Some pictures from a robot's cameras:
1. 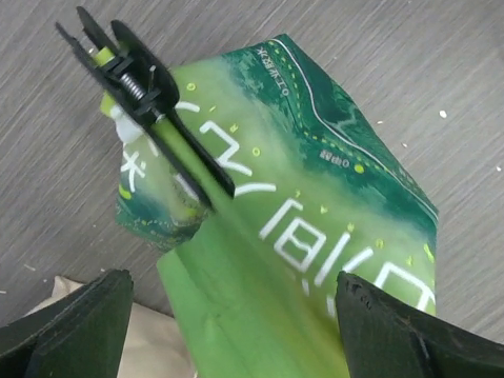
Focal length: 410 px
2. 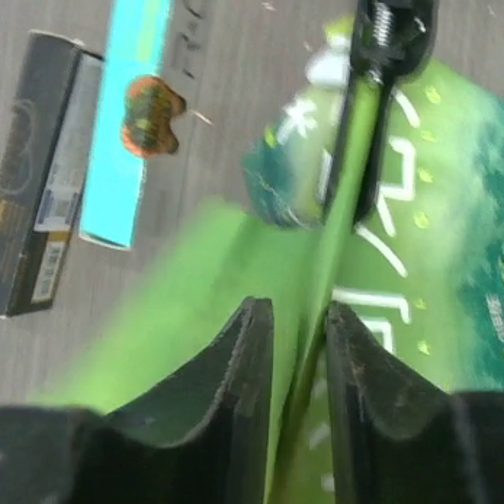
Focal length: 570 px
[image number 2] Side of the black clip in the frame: right.
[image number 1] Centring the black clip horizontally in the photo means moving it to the right.
